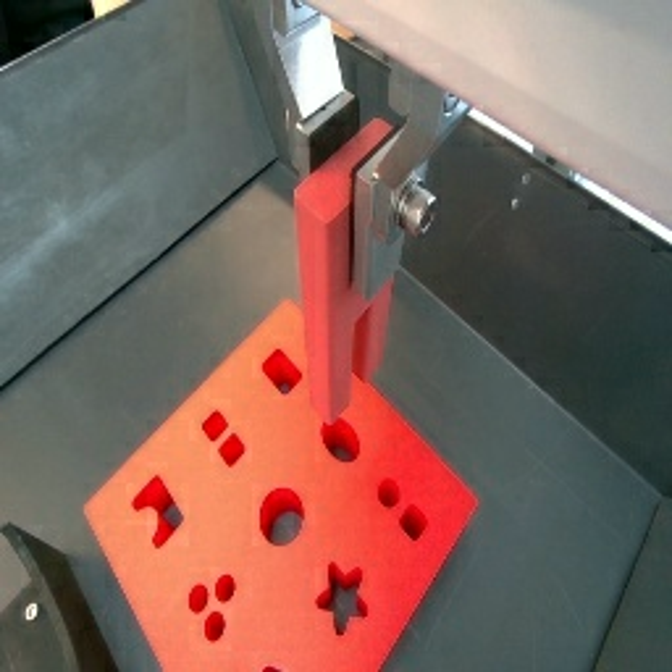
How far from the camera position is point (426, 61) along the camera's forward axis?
0.245ft

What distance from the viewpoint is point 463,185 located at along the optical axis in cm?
38.0

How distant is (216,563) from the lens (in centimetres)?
31.2

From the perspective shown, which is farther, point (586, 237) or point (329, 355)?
point (586, 237)

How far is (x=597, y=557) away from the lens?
35.2 cm

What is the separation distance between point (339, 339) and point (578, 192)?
248 mm

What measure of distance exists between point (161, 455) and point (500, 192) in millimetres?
339

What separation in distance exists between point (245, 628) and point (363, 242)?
0.25 meters

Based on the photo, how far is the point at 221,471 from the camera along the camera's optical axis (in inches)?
13.50

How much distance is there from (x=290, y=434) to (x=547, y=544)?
0.781 ft

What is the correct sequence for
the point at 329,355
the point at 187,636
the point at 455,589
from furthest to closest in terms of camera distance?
the point at 455,589, the point at 187,636, the point at 329,355

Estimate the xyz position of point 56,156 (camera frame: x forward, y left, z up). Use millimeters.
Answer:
(441, 296, 147)

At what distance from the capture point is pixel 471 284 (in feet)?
1.40

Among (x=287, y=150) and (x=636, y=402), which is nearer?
(x=636, y=402)

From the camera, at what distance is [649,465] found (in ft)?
1.21

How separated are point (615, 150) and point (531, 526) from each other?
36.7 cm

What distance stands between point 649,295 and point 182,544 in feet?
1.25

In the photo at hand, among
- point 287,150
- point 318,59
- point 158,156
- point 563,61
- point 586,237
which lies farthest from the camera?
point 287,150

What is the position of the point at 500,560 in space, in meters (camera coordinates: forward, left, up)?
(0.354, -0.149, -0.147)

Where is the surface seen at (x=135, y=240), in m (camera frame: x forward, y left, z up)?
(0.495, 0.235, 0.087)

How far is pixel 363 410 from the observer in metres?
0.36

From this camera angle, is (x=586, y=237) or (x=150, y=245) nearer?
(x=586, y=237)

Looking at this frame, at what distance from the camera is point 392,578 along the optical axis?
0.30 m
